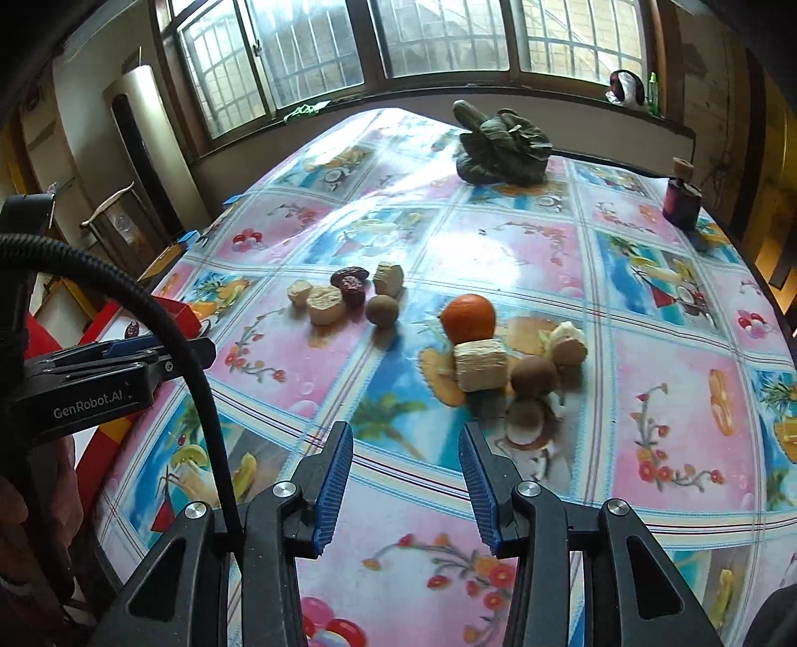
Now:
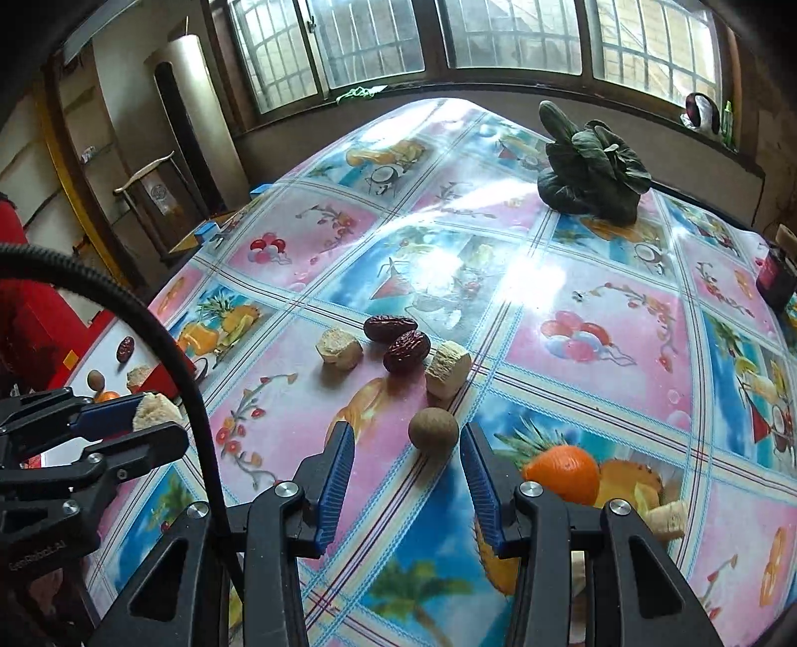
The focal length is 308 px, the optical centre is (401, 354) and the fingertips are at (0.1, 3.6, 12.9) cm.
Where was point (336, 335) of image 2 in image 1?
[306, 282]
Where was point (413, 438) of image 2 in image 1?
[369, 315]
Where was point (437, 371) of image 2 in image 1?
[379, 275]
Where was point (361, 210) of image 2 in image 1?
[319, 204]
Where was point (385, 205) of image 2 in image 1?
[337, 198]
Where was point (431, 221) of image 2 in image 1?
[373, 204]
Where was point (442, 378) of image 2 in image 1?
[384, 279]
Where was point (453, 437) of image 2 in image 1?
[394, 310]
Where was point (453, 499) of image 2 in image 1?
[402, 351]
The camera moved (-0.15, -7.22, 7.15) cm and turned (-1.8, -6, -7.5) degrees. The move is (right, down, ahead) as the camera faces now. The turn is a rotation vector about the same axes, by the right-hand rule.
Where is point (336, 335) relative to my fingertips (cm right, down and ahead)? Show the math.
Same point in image 1: (306, 282)
Lens distortion: too large to triangulate
Depth ≈ 18.5 cm
Right of the camera = (x - centre x) * depth / focal length = (336 - 401) * 18.5 / 308 = -3.9 cm
Down from the camera = (y - centre y) * depth / focal length = (335 - 354) * 18.5 / 308 = -1.1 cm
Offset = (right, down, depth) - fingertips = (-3.9, -1.1, 18.5) - (0.1, 3.6, 12.9) = (-4.0, -4.7, 5.6) cm
Between the fingers? no
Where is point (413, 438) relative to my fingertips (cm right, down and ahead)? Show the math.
Same point in image 1: (369, 315)
Lens distortion: small
Corrected for the turn = (369, 315) rotated by (1.8, 6, 7.5) degrees = (407, 304)
Parallax in y = 304 - 438 = -134 px
Pixels from centre = 304 - 354 = -50 px
Depth = (focal length * move down - pixels from centre * move ahead) / parallax = (308 * (-7.22) - (-50) * 7.15) / (-134) = (-2223.76 - (-357.5)) / (-134) = -1866.26 / (-134) = 13.9 cm
Right of the camera = (x - centre x) * depth / focal length = (413 - 401) * 13.9 / 308 = 0.5 cm
Down from the camera = (y - centre y) * depth / focal length = (438 - 354) * 13.9 / 308 = 3.8 cm
Offset = (right, down, depth) - fingertips = (0.5, 3.8, 13.9) - (0.1, 3.6, 12.9) = (0.4, 0.2, 1.0) cm
Between the fingers? maybe
